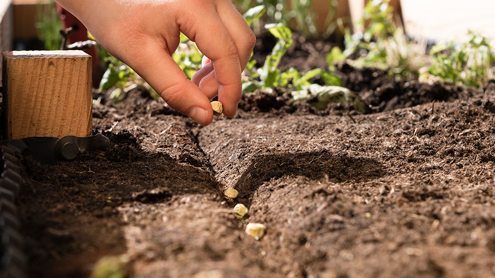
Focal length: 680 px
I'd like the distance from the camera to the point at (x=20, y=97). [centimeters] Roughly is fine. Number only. 46
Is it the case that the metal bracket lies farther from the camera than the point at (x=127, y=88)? no
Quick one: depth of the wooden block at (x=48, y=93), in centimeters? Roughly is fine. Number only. 46
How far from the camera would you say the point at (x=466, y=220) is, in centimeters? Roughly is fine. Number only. 37
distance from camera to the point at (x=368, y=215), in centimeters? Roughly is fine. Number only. 37
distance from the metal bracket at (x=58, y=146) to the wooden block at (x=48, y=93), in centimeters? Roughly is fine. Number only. 4
